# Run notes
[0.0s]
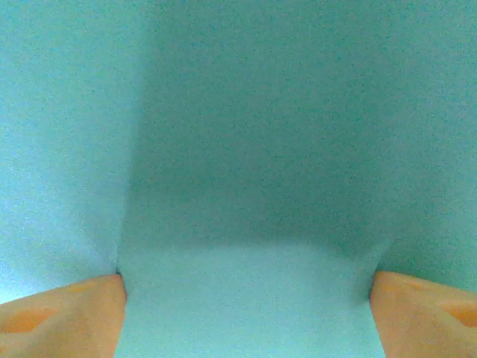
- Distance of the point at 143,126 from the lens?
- Estimated at 2.7 inches.
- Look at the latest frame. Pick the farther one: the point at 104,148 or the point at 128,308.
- It's the point at 128,308.
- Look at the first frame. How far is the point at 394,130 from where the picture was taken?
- That's 2.7 inches.
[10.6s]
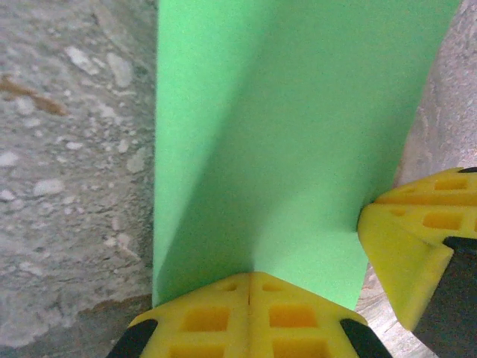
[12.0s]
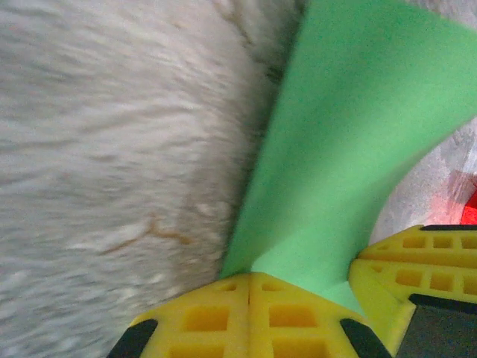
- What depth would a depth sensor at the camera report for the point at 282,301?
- Close to 2.8 inches.
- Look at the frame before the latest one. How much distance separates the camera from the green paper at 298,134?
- I'd say 3.0 inches.
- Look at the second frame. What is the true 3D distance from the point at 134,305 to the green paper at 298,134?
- ~2.4 inches
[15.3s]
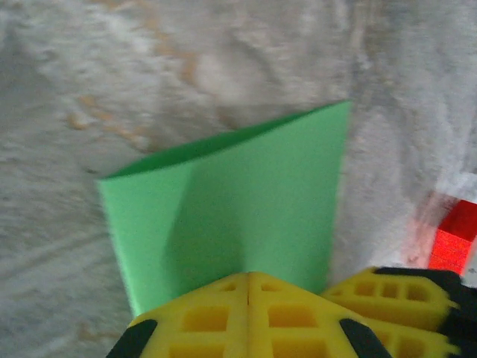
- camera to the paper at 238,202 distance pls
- Its depth is about 3.4 inches.
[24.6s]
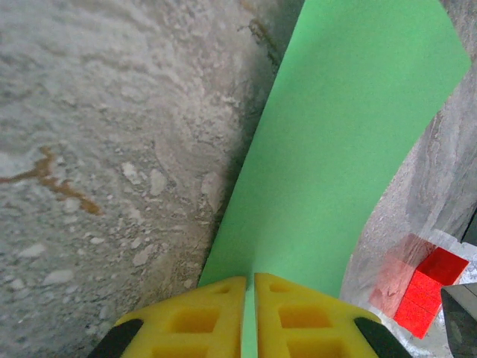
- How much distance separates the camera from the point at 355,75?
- About 3.4 inches.
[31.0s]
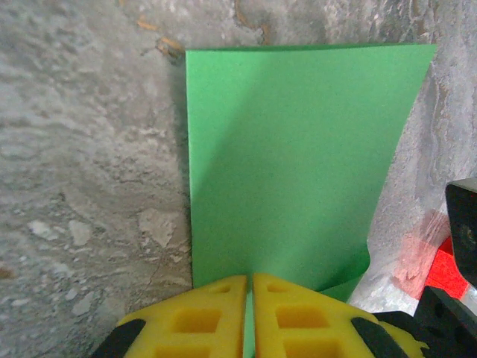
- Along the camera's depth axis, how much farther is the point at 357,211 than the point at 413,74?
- Looks like 0.8 inches.
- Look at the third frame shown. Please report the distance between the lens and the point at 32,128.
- About 1.8 inches.
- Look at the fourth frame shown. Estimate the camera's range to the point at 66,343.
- About 2.7 inches.
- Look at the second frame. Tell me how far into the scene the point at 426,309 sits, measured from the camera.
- 3.4 inches.
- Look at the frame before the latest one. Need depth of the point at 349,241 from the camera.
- That's 5.4 inches.
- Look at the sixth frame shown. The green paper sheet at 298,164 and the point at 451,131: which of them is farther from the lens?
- The point at 451,131.
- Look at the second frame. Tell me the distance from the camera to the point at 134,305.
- 2.9 inches from the camera.
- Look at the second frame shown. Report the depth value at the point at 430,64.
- Maybe 3.8 inches.
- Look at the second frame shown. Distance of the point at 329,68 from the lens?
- Roughly 2.9 inches.
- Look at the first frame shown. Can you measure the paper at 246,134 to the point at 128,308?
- About 2.8 inches, straight-line.
